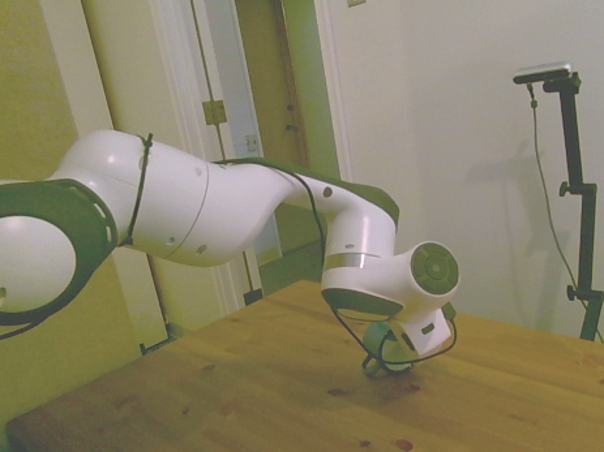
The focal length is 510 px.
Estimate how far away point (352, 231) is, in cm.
67.2
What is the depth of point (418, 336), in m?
0.753
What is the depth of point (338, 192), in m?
0.659
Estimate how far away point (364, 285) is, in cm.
64.4
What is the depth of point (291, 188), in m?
0.596
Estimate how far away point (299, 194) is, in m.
0.622
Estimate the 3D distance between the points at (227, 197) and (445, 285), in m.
0.285
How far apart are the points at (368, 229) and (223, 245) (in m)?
0.219
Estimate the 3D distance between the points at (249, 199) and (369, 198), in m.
0.203
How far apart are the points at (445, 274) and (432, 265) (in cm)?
2.0
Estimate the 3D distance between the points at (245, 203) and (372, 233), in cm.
20.2
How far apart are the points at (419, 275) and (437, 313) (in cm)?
16.1
